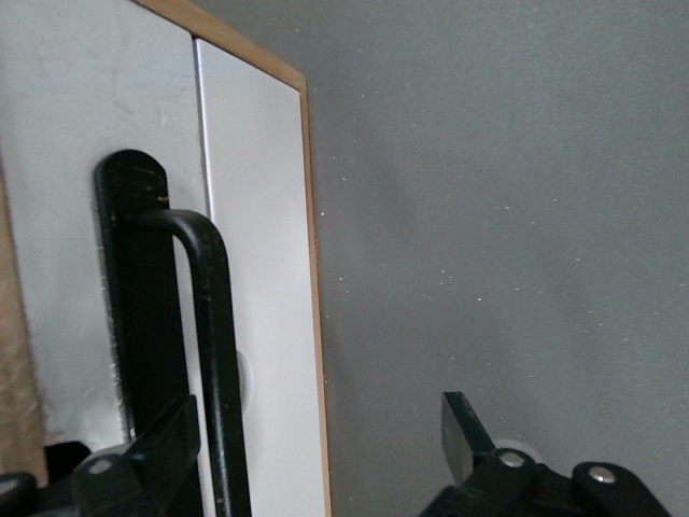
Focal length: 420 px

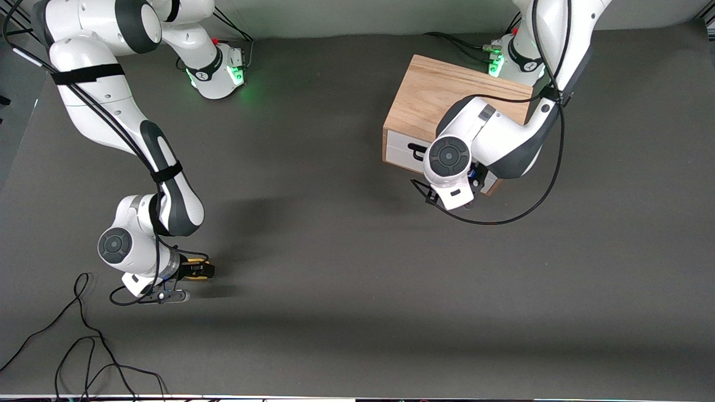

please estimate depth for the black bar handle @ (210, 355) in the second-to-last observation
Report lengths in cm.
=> approx. 13.8cm
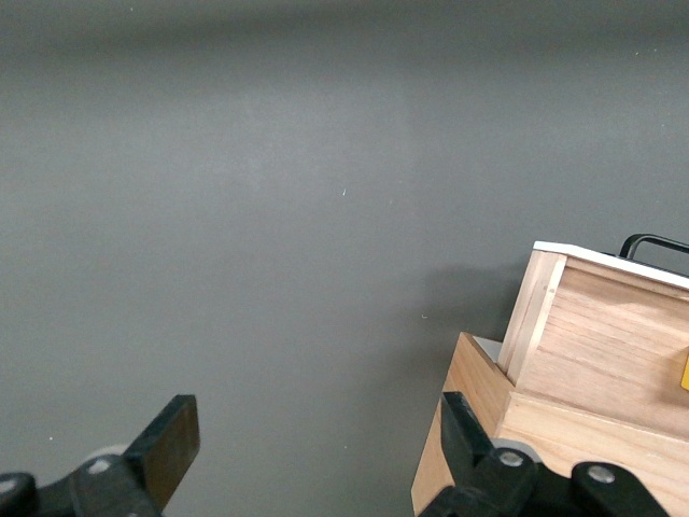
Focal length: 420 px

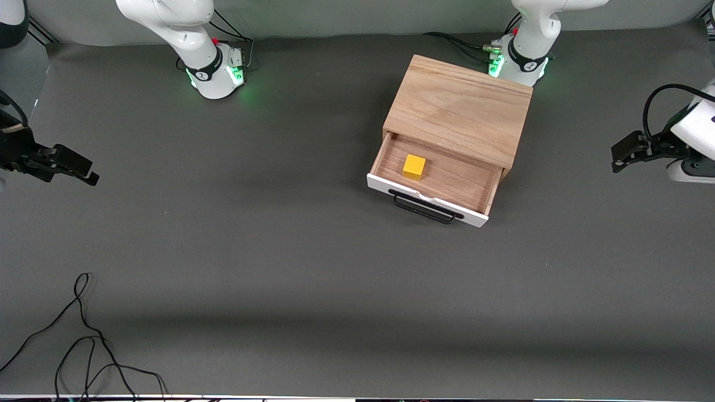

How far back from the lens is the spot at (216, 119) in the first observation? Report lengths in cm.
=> approx. 19.1cm
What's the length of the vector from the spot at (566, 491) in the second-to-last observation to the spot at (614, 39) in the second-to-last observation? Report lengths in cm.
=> approx. 61.8cm
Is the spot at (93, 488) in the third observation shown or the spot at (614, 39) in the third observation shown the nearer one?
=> the spot at (93, 488) in the third observation shown
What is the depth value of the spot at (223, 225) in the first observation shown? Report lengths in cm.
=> approx. 19.5cm
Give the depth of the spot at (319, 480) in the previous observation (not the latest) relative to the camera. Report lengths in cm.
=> approx. 62.9cm
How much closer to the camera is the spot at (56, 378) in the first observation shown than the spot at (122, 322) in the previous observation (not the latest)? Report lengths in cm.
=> 48.9cm
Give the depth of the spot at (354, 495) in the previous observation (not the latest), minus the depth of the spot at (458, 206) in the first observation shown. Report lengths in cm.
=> 36.6cm
